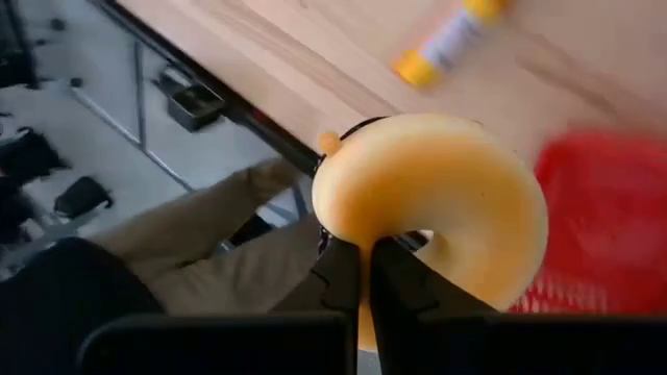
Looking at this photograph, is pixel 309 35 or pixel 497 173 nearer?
pixel 497 173

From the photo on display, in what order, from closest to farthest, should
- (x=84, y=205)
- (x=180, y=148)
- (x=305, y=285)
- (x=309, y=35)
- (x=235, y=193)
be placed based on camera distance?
1. (x=305, y=285)
2. (x=309, y=35)
3. (x=235, y=193)
4. (x=180, y=148)
5. (x=84, y=205)

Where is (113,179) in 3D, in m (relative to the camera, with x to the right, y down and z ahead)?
(-1.915, -0.049, 2.936)

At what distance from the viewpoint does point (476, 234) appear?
3.96 inches

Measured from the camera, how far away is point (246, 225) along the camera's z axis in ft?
3.461

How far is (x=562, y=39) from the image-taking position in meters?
0.196

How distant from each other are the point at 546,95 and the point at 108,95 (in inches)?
103.71

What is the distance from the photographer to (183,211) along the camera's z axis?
2.803ft

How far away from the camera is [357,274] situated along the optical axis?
0.075 metres

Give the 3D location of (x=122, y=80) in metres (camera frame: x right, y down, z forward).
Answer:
(-1.271, -0.634, 2.034)

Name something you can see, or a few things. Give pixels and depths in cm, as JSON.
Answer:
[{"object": "donut", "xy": [433, 213], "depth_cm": 9.6}]

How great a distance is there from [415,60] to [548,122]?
0.320ft

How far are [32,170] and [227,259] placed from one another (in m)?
3.731

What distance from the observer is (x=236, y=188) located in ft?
3.224

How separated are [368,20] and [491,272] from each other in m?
0.212

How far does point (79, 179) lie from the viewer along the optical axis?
3.293 metres

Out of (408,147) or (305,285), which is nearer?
(305,285)

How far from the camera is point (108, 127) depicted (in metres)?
2.455
